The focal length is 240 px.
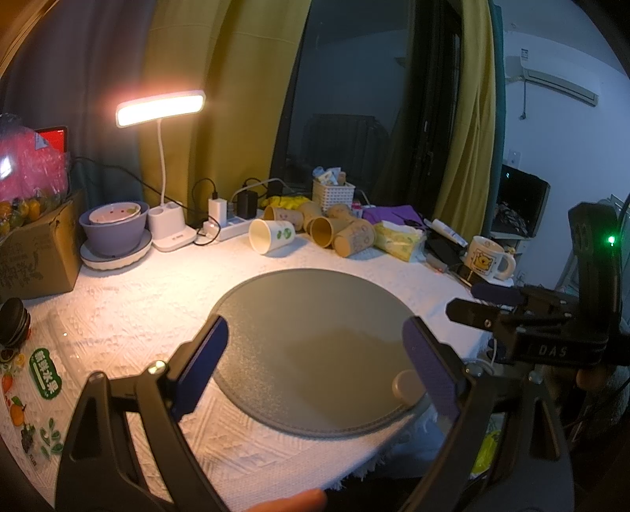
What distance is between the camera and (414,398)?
21.9 centimetres

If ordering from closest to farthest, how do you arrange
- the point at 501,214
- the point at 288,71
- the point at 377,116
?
1. the point at 288,71
2. the point at 377,116
3. the point at 501,214

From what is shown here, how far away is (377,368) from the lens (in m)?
0.266

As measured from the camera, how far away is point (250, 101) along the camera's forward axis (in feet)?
1.541

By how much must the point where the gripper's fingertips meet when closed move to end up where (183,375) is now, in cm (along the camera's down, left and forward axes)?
(0.9, 4.7, -6.0)

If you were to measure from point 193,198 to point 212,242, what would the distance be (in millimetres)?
114

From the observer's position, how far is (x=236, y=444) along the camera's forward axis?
6.34 inches

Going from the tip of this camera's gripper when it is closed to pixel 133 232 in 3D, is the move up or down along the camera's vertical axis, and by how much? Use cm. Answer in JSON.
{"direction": "up", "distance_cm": 7.7}

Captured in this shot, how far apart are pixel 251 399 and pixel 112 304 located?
0.264 metres

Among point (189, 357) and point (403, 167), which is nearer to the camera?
point (189, 357)

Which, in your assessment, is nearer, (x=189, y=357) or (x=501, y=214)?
(x=189, y=357)

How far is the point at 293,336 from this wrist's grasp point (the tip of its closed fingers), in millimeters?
187

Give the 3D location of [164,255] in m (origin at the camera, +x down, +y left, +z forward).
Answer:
(0.000, 0.304, 0.427)

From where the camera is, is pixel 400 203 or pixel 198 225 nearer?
pixel 198 225

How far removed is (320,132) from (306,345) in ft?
2.306

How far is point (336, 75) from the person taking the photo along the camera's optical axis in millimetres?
664

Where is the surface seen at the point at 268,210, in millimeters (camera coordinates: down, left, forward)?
(-114, 114, 595)

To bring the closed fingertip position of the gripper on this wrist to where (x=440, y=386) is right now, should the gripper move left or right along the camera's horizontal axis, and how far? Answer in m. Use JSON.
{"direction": "right", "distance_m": 0.049}

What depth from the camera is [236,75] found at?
0.412 meters

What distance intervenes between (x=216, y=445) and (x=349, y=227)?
474 mm

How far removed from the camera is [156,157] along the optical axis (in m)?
0.401

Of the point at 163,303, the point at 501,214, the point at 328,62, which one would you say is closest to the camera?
the point at 163,303

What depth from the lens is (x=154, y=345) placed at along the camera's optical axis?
23.6cm

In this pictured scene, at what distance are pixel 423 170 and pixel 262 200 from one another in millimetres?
895

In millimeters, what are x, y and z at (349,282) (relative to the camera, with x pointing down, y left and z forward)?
(50, -66, 438)

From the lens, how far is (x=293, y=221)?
58.2 cm

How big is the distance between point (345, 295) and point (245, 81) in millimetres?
509
